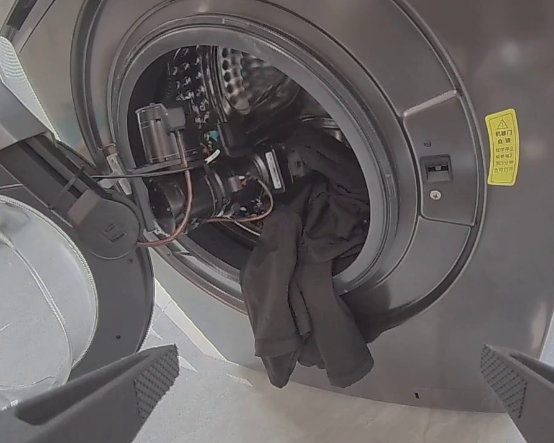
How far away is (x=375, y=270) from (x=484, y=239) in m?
0.114

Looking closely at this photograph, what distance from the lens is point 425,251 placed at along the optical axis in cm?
26.2

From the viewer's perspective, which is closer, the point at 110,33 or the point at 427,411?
the point at 110,33

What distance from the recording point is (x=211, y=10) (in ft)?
0.686

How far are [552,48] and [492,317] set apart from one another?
252mm

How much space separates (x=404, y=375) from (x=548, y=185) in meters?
0.345

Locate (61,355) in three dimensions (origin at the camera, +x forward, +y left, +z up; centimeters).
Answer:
(33.8, 25.6, -16.1)

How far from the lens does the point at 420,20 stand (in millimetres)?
149

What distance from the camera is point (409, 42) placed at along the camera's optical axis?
0.162 m

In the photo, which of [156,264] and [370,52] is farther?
[156,264]

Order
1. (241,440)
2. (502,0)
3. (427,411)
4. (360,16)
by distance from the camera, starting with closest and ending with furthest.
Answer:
(502,0) < (360,16) < (427,411) < (241,440)

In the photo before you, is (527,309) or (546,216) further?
(527,309)

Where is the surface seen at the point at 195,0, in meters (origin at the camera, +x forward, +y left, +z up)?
(0.208, 0.066, 0.163)

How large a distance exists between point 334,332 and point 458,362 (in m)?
0.164

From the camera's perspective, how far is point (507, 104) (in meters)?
0.153

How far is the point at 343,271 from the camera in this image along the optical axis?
339mm

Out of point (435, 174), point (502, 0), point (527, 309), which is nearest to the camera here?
point (502, 0)

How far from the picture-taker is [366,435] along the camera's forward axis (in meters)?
0.491

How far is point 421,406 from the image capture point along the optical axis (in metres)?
0.472

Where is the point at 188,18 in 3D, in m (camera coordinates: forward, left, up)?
(0.220, 0.073, 0.155)

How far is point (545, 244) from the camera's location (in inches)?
7.79

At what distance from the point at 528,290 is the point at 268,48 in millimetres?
295

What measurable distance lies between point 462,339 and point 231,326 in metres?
0.375
